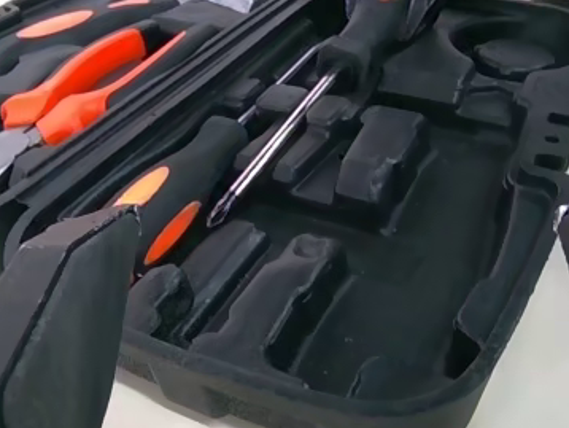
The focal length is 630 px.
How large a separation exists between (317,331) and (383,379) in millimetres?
25

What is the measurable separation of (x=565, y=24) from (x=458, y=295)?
0.168 meters

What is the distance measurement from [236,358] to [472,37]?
0.682 feet

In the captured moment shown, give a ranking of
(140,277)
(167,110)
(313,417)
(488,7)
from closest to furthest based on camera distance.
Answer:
(313,417), (140,277), (167,110), (488,7)

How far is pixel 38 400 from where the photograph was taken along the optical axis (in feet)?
0.219

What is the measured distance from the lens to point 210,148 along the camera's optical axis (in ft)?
0.720

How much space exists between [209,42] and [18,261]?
211 mm

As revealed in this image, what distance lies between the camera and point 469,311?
153 millimetres

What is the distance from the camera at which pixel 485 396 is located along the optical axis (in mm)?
157

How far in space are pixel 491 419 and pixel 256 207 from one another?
0.103 m

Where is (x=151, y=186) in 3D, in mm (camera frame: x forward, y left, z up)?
(198, 41, 8)

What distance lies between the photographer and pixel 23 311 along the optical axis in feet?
0.225

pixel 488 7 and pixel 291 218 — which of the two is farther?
pixel 488 7

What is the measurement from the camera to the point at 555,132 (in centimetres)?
20.6

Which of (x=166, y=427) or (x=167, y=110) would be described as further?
(x=167, y=110)

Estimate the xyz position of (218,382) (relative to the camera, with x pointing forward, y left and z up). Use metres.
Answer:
(0.142, 0.015, -0.038)

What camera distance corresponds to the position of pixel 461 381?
0.443 feet

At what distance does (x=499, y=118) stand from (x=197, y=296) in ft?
0.456

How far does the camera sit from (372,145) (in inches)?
8.53

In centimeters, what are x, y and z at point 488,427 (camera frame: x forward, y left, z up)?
(15.1, -4.9, -5.1)

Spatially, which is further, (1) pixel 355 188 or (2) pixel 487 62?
(2) pixel 487 62

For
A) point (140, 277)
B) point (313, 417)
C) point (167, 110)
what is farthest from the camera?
point (167, 110)

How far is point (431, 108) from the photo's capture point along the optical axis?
0.825 feet
